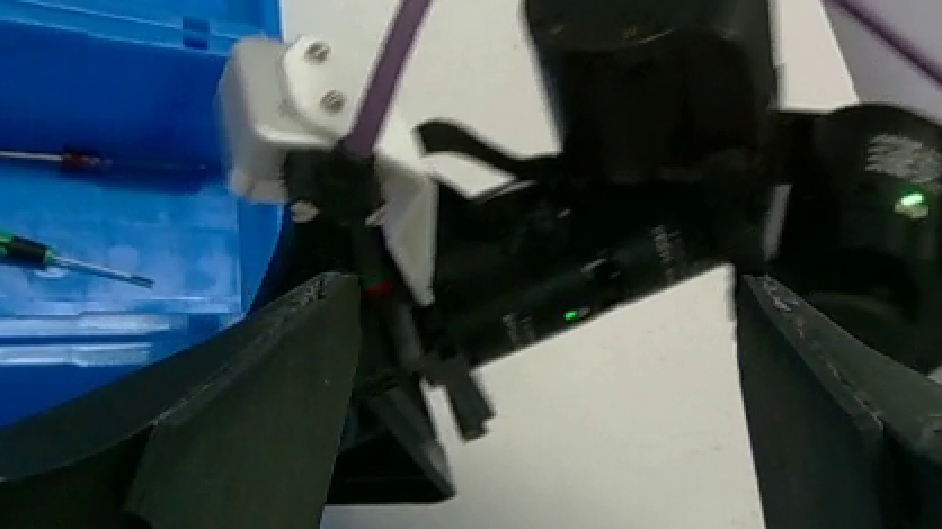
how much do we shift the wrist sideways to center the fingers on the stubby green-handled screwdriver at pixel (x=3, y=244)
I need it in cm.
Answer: Left by 27.5cm
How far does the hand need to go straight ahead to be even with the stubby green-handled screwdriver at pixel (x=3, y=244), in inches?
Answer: Approx. 6.6in
